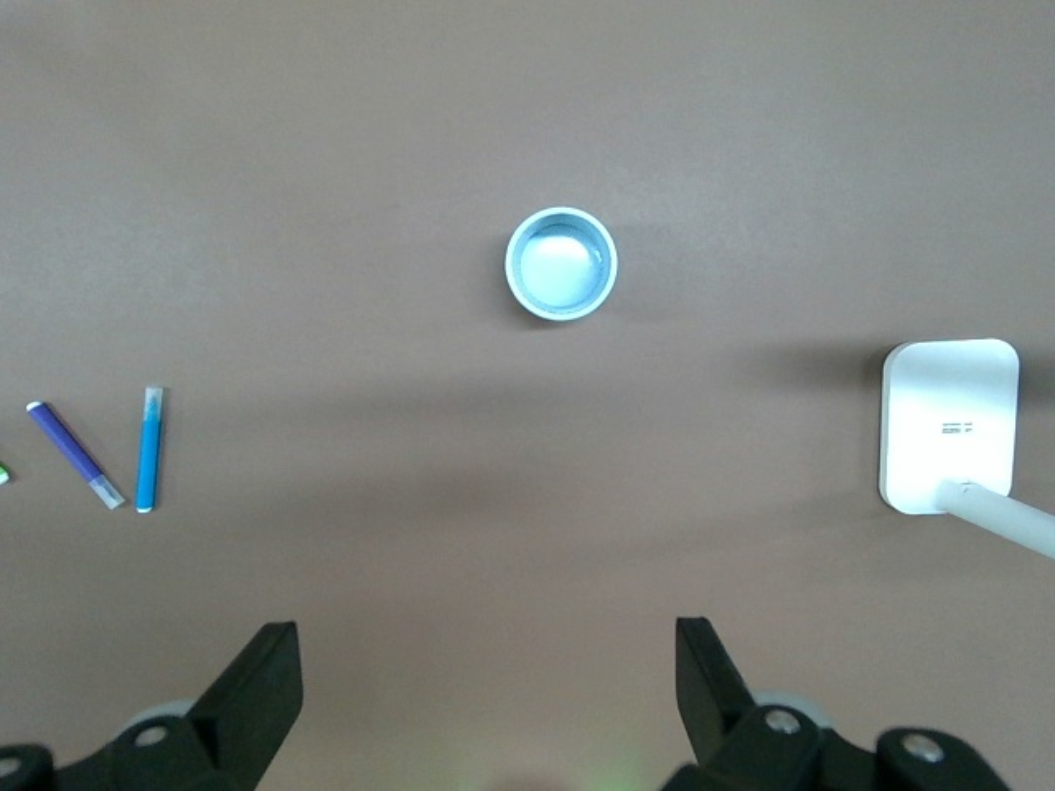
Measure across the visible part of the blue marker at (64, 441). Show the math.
True span ≈ 13.1 cm
Opposite edges: (32, 403), (119, 505)
Span in pixels = √((119 − 32)² + (505 − 403)²) = 134 px
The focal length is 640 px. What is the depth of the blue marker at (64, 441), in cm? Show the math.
Distance = focal length × true span ÷ span in pixels = 640 × 13.1 ÷ 134 = 62.6 cm
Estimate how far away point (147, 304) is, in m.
0.628
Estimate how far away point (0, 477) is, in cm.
65.5
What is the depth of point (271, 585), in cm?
67.4
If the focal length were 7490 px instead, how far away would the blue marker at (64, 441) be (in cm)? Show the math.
Distance = focal length × true span ÷ span in pixels = 7490 × 13.1 ÷ 134 = 732.2 cm
